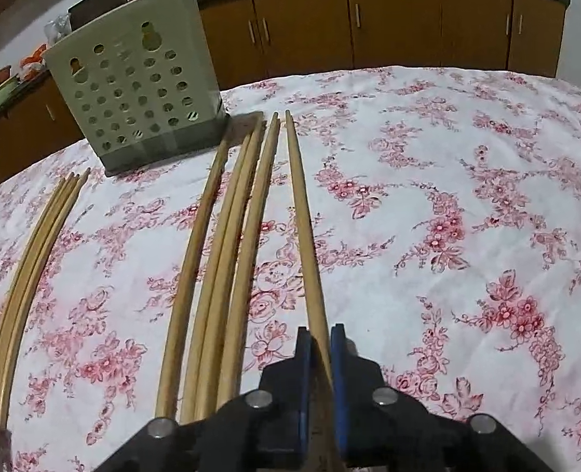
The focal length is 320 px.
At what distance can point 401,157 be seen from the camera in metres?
0.209

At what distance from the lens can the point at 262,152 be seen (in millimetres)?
235

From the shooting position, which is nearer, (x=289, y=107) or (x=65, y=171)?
(x=289, y=107)

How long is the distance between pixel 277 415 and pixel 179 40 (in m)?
0.240

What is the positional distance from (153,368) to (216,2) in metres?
1.384

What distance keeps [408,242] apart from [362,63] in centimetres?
136.6

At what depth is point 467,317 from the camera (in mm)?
122

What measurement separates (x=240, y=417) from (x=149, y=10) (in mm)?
247

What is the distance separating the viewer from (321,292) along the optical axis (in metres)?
0.146

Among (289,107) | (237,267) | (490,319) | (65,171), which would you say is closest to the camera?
(490,319)

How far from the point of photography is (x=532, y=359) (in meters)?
0.099

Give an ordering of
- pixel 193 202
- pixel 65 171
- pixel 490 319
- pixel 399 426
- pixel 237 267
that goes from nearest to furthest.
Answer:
pixel 399 426 < pixel 490 319 < pixel 237 267 < pixel 193 202 < pixel 65 171

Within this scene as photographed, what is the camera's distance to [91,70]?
195 millimetres

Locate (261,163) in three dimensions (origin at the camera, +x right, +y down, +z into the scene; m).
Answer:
(-0.021, -0.052, 0.224)

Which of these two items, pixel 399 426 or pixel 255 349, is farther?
pixel 255 349

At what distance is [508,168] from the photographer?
7.31 inches

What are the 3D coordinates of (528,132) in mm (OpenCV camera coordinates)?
(211, -100, 218)

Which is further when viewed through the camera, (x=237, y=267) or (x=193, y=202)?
(x=193, y=202)

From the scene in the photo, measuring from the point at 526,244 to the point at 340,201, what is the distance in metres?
0.112

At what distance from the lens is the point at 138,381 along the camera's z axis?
129mm

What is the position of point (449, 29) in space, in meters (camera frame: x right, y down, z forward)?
(0.684, -0.953, 1.085)

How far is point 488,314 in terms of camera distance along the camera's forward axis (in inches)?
4.71

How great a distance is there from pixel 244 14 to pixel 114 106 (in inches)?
46.21
